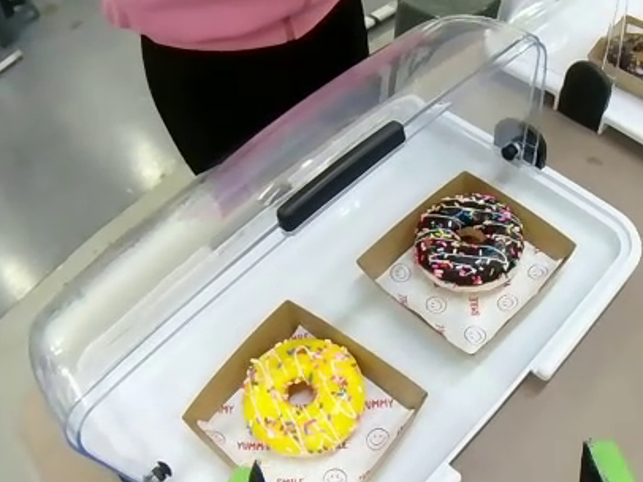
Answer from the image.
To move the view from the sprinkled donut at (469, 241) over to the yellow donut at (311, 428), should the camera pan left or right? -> left
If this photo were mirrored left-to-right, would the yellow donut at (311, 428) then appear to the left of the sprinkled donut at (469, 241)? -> no
